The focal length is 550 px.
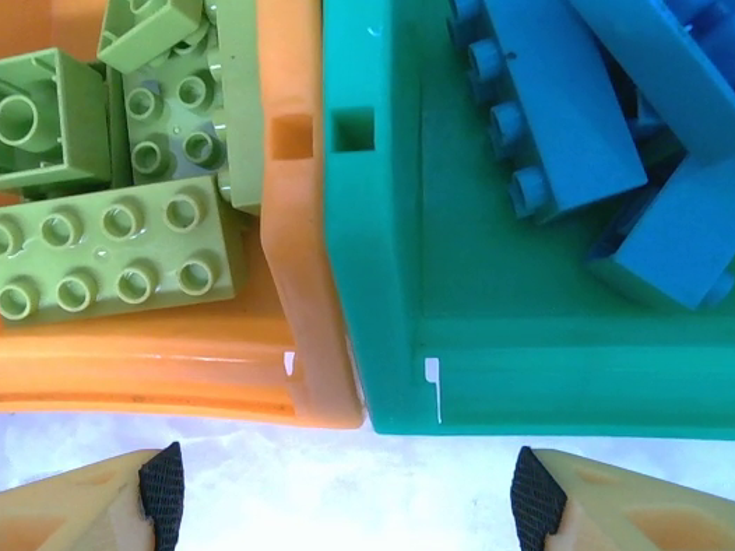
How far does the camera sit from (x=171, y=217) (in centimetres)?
13.4

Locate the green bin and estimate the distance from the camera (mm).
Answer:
(384, 277), 89 mm

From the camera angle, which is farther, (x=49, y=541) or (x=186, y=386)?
(x=186, y=386)

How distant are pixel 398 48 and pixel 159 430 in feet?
0.446

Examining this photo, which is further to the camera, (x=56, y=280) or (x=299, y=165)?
(x=56, y=280)

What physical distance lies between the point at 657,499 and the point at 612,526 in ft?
0.036

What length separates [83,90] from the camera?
0.143 meters

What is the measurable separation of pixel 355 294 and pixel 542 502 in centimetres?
4.2

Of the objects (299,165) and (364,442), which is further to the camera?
(364,442)

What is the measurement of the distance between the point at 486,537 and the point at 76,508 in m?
0.120

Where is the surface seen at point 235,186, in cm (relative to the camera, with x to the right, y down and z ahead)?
(-3.2, -2.2, 13.3)

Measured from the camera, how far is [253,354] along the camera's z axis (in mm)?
121

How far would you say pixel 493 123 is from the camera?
13.7 centimetres

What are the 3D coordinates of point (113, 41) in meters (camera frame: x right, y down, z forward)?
(-0.069, -0.063, 0.144)

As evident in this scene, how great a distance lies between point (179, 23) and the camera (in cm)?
13.6

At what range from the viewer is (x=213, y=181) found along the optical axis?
134 millimetres

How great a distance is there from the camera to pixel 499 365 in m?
0.113

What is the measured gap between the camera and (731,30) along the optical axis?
97 mm
